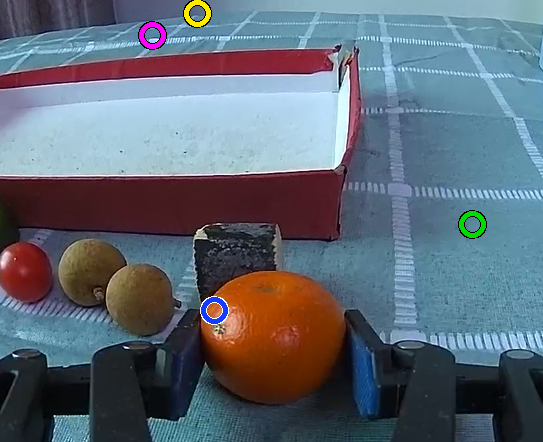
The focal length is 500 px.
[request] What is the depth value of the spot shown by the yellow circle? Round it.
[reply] About 51 inches.
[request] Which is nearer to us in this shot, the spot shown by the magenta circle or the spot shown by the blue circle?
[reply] The spot shown by the blue circle.
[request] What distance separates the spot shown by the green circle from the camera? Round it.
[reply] About 9 inches.
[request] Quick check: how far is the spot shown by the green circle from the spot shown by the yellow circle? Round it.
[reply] About 49 inches.
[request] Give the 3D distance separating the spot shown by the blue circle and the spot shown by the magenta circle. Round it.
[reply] About 22 inches.
